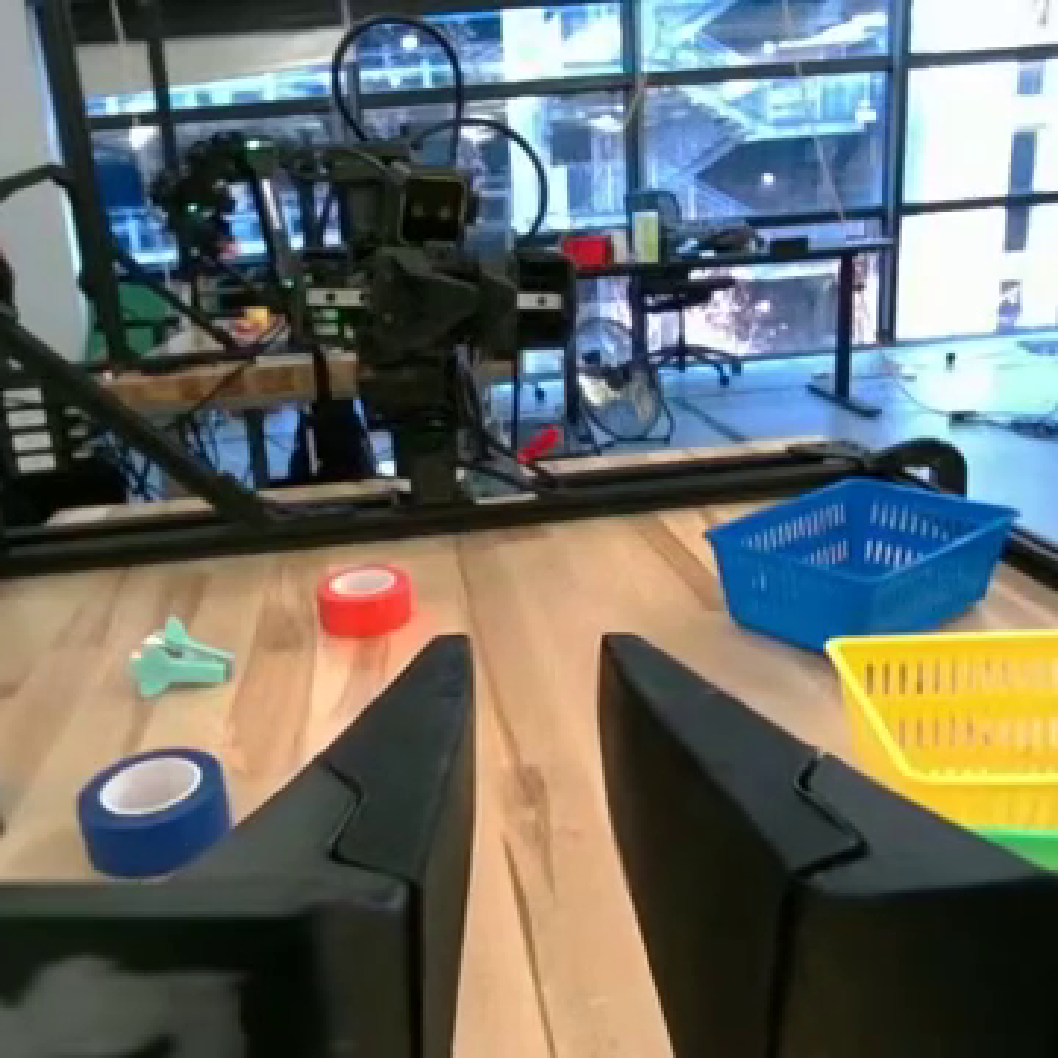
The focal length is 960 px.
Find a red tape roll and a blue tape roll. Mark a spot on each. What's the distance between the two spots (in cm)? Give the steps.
Red tape roll: pixel (368, 589), depth ≈ 60.3 cm
Blue tape roll: pixel (154, 803), depth ≈ 40.9 cm
Difference in the image plane ≈ 10.8 cm
Depth difference = 60.3 - 40.9 = 19.4 cm
Straight-line distance = √(difference in the image plane² + depth difference²) = √(10.8² + 19.4²) = 22.2 cm
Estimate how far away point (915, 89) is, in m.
4.01
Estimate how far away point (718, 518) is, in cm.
74.4
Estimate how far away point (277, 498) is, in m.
0.82
